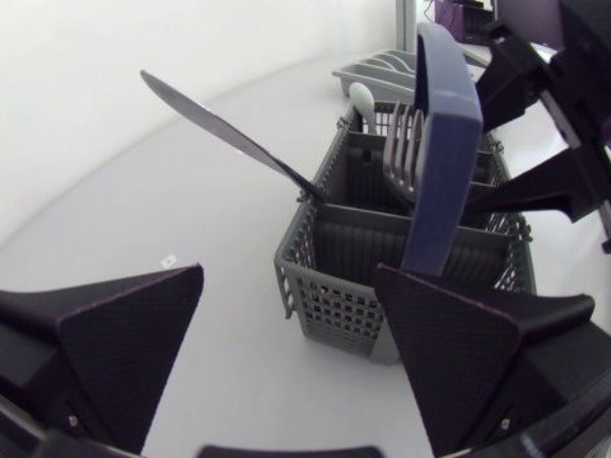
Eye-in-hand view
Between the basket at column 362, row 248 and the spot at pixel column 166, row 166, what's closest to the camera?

the basket at column 362, row 248

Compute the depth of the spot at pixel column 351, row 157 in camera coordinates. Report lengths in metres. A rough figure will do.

0.26 metres

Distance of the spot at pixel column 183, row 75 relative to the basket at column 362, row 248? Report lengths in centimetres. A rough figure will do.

61 centimetres

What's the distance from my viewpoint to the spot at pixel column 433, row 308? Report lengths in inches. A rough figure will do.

3 inches

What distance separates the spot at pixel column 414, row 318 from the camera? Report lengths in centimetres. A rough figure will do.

8 centimetres

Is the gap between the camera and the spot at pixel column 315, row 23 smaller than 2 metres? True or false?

true

